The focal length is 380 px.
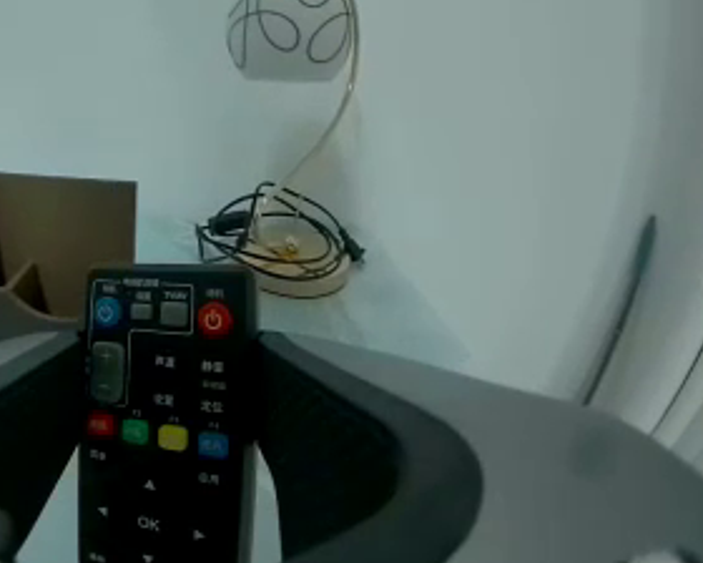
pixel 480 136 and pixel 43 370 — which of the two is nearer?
pixel 43 370

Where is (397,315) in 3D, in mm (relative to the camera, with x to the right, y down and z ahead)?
(52, 38, 473)

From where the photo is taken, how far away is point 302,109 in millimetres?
566

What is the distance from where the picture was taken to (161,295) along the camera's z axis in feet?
0.332

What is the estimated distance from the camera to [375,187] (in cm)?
66.2

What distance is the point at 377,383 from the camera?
0.296ft

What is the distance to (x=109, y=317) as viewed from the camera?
3.87 inches

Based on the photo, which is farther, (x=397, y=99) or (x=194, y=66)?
(x=397, y=99)

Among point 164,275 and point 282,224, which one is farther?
point 282,224

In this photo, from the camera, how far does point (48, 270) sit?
0.220 meters

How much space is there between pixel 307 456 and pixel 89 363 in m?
0.065

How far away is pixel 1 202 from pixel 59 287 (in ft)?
0.260

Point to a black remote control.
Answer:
(151, 524)

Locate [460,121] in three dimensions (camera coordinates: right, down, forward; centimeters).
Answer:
(20.0, -25.5, 65.2)

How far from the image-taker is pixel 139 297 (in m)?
0.100

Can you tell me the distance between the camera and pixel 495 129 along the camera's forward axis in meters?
0.680

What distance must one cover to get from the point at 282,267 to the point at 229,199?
208mm

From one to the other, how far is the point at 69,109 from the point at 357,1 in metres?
0.512

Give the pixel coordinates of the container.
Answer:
(3, 277)
